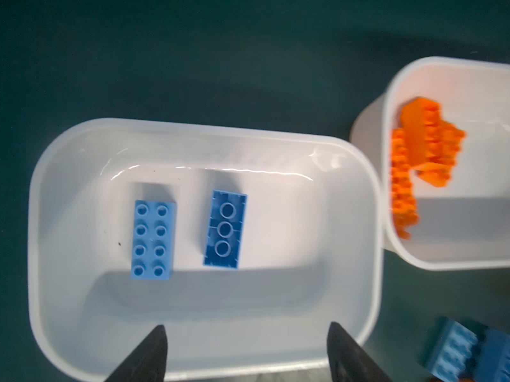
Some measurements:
Operator: Which way should the camera pan to push the blue lego @ (153,214) further from the centre of the view, left or right?
Robot: right
Operator: Which is safer from a crop that removes the bottom part of the photo, the blue lego @ (153,214) or the blue brick @ (457,340)?
Robot: the blue lego
Operator: Does nudging the blue brick @ (457,340) toward the right edge of the picture mean closing in on the blue lego @ (153,214) sideways?
Robot: no
